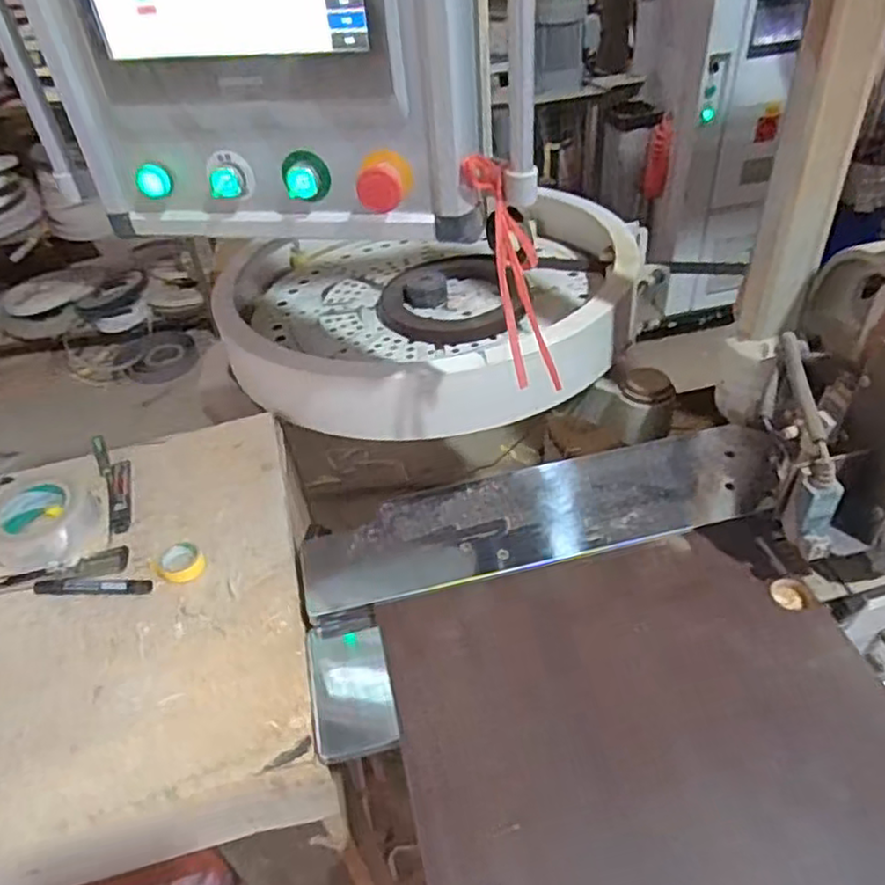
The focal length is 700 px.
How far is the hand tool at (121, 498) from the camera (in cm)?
84.8
